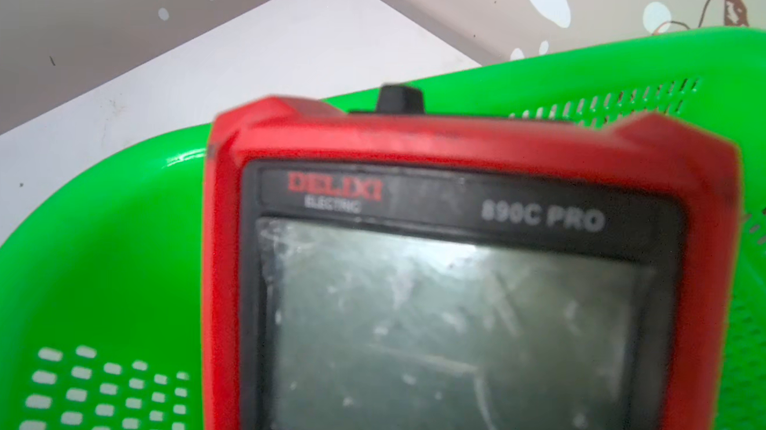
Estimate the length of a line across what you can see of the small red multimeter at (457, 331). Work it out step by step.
Real span ~ 8.0 cm
Edges: (204, 331), (723, 331)
Span in pixels = 723 - 204 = 519 px
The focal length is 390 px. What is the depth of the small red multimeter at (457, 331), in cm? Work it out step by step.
Depth = focal length * real span / span in pixels = 390 * 8.0 / 519 = 6.0 cm
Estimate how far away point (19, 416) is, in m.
0.121
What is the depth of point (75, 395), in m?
0.137
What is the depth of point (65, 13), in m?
0.334
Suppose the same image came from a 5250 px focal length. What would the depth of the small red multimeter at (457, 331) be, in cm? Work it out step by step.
Depth = focal length * real span / span in pixels = 5250 * 8.0 / 519 = 80.9 cm
